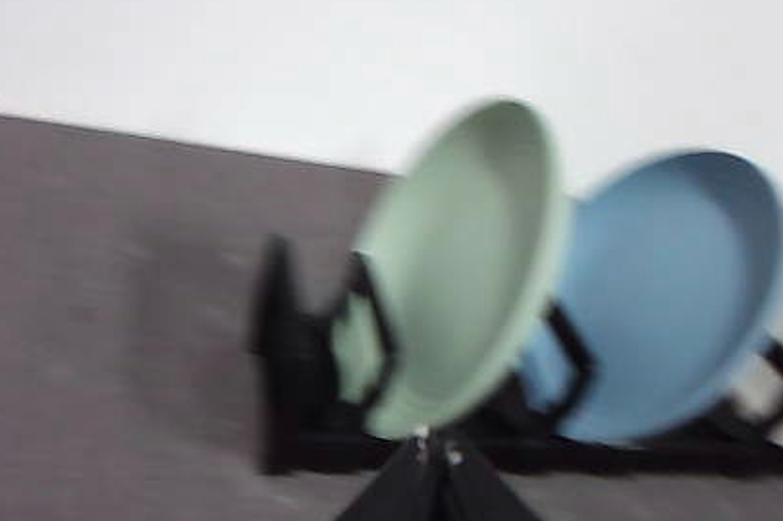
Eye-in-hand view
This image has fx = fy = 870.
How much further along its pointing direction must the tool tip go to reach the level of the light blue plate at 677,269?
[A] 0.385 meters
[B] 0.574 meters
A
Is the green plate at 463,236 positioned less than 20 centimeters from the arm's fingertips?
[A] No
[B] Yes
A
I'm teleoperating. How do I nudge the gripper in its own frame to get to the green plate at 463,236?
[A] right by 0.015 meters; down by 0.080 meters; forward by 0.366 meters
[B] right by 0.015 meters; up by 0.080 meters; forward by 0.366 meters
A
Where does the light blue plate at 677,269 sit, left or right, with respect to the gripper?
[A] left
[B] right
B
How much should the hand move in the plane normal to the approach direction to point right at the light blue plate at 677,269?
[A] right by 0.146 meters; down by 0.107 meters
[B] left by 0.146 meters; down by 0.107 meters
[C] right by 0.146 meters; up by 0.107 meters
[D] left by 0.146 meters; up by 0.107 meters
A
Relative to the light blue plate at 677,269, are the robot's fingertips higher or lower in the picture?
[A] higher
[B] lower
B
